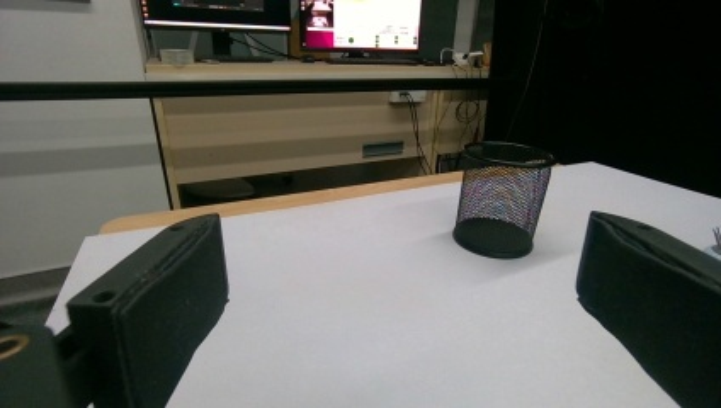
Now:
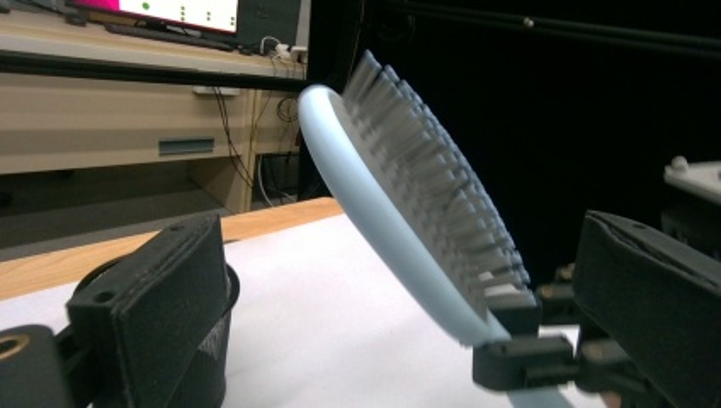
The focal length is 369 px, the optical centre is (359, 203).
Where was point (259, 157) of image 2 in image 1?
[439, 157]
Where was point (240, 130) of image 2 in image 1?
[425, 133]
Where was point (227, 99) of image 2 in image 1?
[416, 105]
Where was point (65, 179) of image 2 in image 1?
[287, 185]
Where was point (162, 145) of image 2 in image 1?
[365, 148]
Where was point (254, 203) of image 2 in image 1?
hidden
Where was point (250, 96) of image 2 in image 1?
[434, 102]
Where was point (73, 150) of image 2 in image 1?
[307, 154]
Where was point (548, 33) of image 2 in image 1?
out of view
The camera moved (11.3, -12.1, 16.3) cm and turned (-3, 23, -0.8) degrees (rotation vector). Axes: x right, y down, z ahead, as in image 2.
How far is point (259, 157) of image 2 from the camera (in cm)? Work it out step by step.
Match in image 1: (439, 157)
Lens distortion: small
With the camera's turn undone = (439, 157) rotated by (3, -23, 0.8) degrees = (290, 137)
Shift in x = 290 - 259 = 31 px
Pixels from centre = 290 - 359 = -69 px
Depth = (focal length * move right - pixels from centre * move ahead) / shift = (369 * 11.3 - (-69) * 16.3) / 31 = (4169.7 - (-1124.7)) / 31 = 5294.4 / 31 = 170.8 cm
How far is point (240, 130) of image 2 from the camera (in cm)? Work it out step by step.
Match in image 1: (425, 133)
Lens distortion: small
With the camera's turn undone = (425, 133) rotated by (3, -23, 0.8) degrees = (276, 112)
Shift in x = 276 - 240 = 36 px
Pixels from centre = 276 - 359 = -83 px
Depth = (focal length * move right - pixels from centre * move ahead) / shift = (369 * 11.3 - (-83) * 16.3) / 36 = (4169.7 - (-1352.9)) / 36 = 5522.6 / 36 = 153.4 cm
